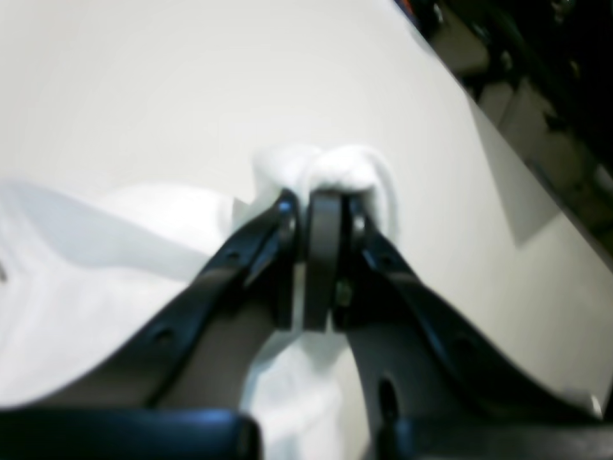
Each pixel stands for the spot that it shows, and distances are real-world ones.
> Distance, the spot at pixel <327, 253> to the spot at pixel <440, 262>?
34.5 cm.
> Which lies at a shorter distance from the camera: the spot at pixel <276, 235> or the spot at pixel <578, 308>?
The spot at pixel <276, 235>.
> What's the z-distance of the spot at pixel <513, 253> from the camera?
45.7 cm.
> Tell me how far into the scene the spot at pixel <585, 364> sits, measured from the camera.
41.5 cm.
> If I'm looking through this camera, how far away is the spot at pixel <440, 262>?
40.4 cm.
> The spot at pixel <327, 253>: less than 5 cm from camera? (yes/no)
No.
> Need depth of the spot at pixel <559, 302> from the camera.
44.7 cm.
